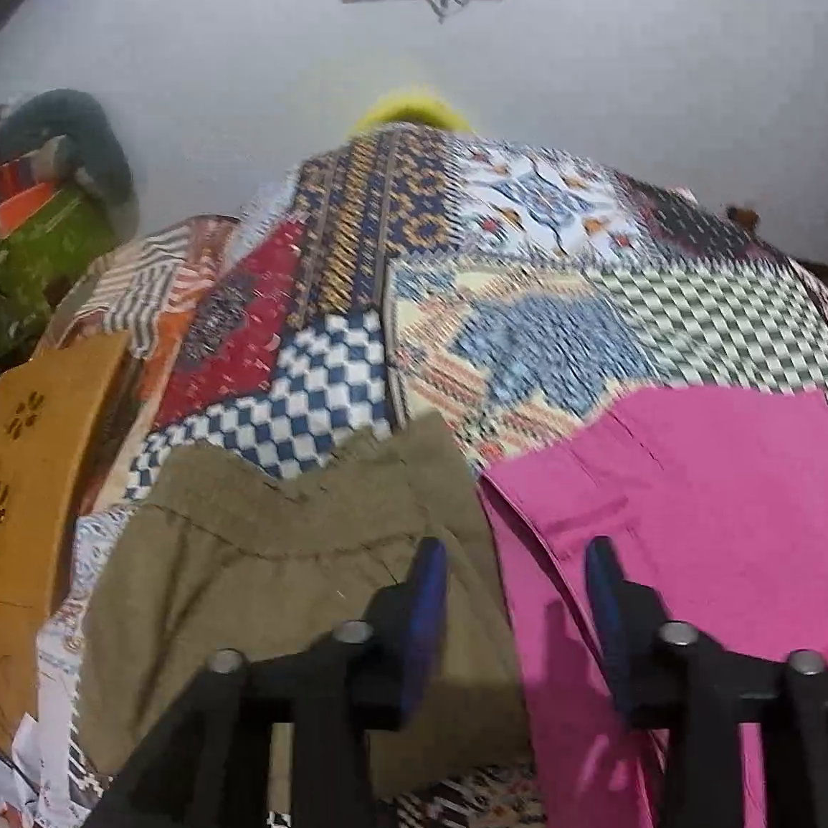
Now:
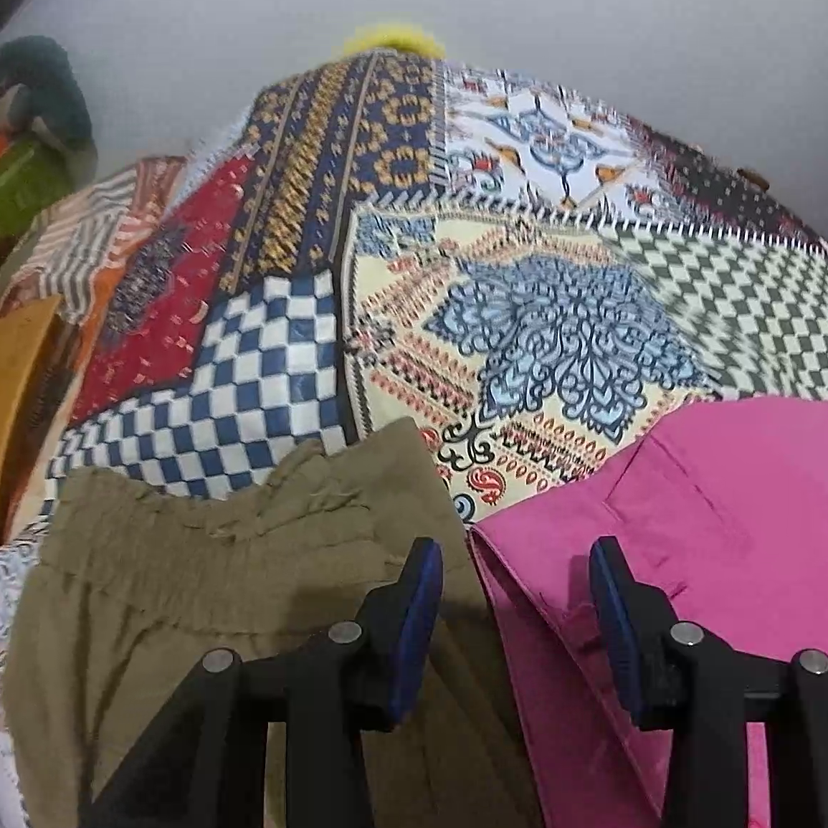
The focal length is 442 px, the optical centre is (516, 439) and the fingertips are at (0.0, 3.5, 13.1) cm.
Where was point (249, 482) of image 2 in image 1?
[315, 465]
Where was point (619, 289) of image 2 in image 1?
[592, 316]
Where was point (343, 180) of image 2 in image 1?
[380, 241]
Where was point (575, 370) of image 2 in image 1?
[555, 373]
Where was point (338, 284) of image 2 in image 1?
[382, 320]
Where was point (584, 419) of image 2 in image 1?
[562, 406]
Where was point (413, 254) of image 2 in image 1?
[437, 298]
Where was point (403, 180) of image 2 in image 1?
[427, 241]
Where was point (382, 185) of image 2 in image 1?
[411, 245]
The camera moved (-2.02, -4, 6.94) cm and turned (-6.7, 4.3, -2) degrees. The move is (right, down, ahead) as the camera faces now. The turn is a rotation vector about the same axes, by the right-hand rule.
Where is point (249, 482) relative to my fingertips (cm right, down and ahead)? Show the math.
Same point in image 1: (315, 465)
Lens distortion: significant, but it mostly cancels in the depth
Corrected for the turn = (315, 465) rotated by (6.7, -4.3, 2) degrees = (273, 405)
Disparity in y = 405 - 482 = -77 px
Pixels from centre = 405 - 439 = -34 px
Depth = (focal length * move down - pixels from centre * move ahead) / disparity = (442 * (-4) - (-34) * 6.94) / (-77) = (-1768 - (-235.96)) / (-77) = -1532.04 / (-77) = 19.9 cm
Right of the camera ~ -13.9 cm
Down from the camera ~ 2.3 cm
From the fingertips = (right, down, depth) - fingertips = (-13.9, 2.3, 19.9) - (0.0, 3.5, 13.1) = (-13.9, -1.2, 6.8) cm
Is that point where the fingertips would close? no
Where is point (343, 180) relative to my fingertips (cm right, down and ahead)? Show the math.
Same point in image 1: (380, 241)
Lens distortion: too large to triangulate
Depth by eye ~ 24.5 cm
Right of the camera ~ -11.7 cm
Down from the camera ~ -17.5 cm
From the fingertips = (right, down, depth) - fingertips = (-11.7, -17.5, 24.5) - (0.0, 3.5, 13.1) = (-11.7, -21.0, 11.4) cm
Is that point where the fingertips would close? no
